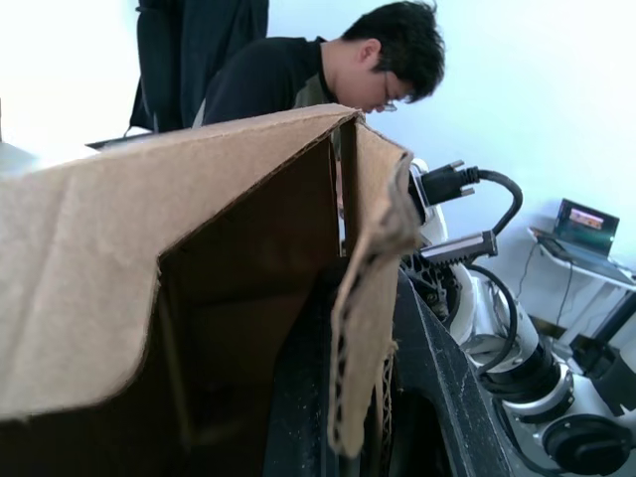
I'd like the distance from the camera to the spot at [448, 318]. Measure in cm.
~22.7cm.

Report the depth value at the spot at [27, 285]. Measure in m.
~0.068m.

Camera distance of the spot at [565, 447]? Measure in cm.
~32.8cm.

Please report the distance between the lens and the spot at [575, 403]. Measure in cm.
~32.5cm.

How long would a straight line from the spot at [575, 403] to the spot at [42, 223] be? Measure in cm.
~39.4cm.

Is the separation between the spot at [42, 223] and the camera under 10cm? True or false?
True.

